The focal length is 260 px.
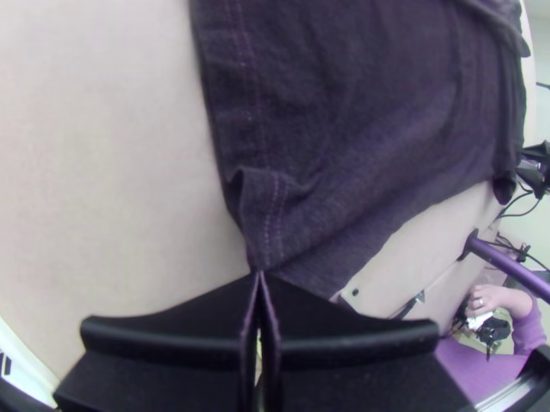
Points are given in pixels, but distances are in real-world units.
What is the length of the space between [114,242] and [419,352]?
15.0 centimetres

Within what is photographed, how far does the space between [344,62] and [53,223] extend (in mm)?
204

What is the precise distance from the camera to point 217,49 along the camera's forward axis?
0.12 m

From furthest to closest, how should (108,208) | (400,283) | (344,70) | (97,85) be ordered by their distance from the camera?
(400,283), (344,70), (108,208), (97,85)

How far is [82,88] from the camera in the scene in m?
0.09

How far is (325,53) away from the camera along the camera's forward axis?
14.4 centimetres

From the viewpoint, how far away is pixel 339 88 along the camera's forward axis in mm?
158

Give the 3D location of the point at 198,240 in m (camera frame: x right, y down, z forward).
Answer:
(-0.046, 0.021, 0.153)

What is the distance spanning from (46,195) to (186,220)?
0.279 ft

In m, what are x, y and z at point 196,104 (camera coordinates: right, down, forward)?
(-0.040, -0.053, 0.125)

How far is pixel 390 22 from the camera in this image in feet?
0.51

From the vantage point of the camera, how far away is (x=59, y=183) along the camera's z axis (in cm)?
10.4

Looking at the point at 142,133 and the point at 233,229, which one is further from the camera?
the point at 233,229

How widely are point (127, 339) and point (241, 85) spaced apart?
126 millimetres

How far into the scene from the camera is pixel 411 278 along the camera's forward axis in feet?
0.99

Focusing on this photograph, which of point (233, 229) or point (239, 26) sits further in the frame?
point (233, 229)

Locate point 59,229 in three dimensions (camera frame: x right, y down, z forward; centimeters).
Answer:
(-12.0, 1.3, 11.1)

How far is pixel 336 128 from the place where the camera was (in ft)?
0.54

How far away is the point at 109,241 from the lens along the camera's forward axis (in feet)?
0.42

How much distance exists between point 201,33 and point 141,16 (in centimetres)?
3.4

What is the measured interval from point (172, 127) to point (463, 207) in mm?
382

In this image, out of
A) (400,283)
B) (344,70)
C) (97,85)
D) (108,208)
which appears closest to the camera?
(97,85)

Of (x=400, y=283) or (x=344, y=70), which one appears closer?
(x=344, y=70)
